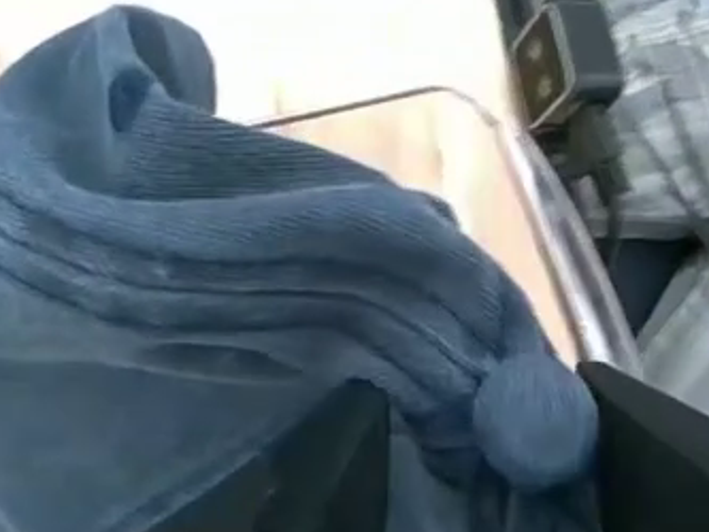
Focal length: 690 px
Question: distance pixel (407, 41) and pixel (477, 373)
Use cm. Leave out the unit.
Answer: 26.0

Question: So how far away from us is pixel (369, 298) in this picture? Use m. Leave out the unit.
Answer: 0.110

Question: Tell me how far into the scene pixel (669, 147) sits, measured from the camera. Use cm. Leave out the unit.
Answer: 53.0

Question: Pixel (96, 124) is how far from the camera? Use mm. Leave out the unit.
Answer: 131

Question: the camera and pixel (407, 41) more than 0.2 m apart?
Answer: yes

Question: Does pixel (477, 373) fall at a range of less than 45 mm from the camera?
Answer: no

